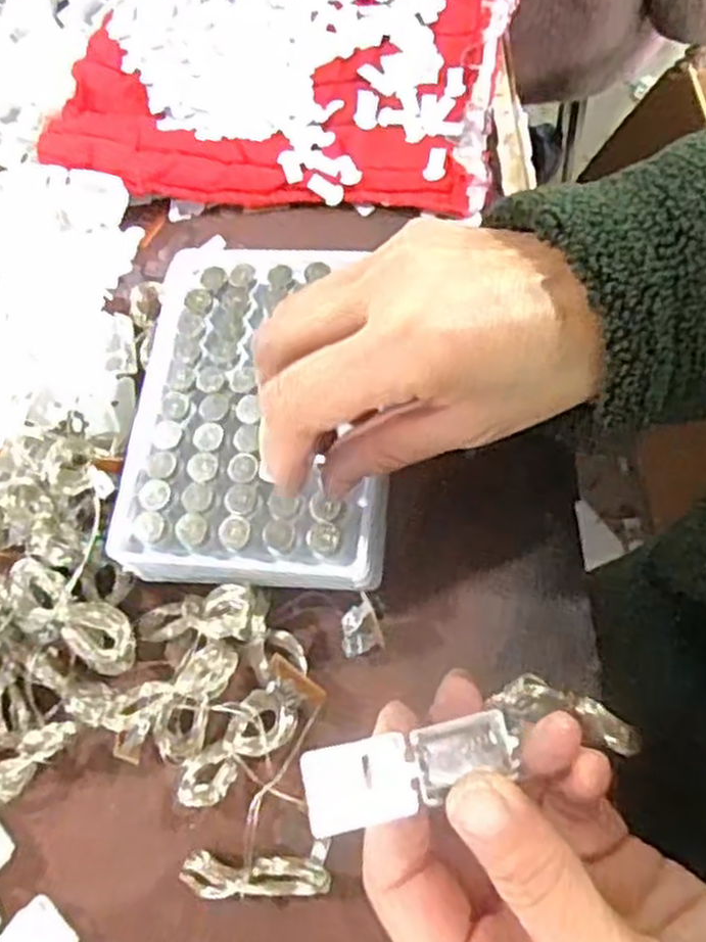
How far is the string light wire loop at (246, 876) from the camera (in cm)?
26.4
